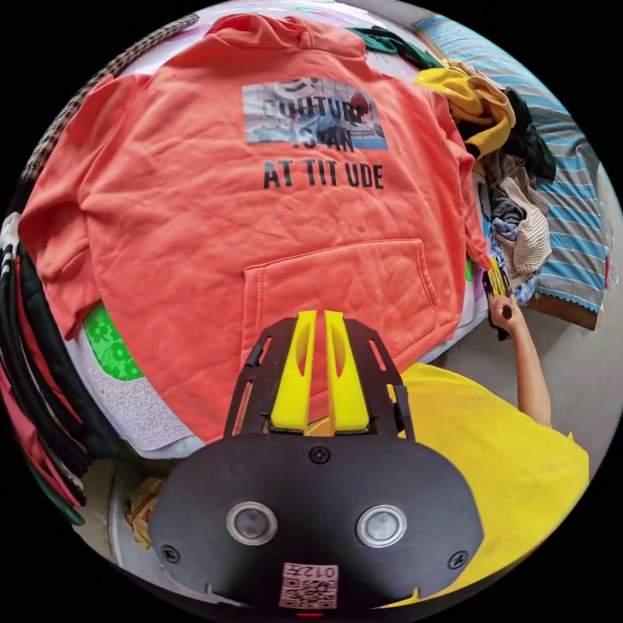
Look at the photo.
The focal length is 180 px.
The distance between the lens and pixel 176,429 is 24.4 cm.
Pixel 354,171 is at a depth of 24.2 cm.
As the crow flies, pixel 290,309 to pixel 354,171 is 25.5 cm.
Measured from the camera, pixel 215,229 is 20.0 cm away.
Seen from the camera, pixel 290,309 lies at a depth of 25.5 cm.
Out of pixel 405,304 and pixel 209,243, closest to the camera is pixel 209,243.
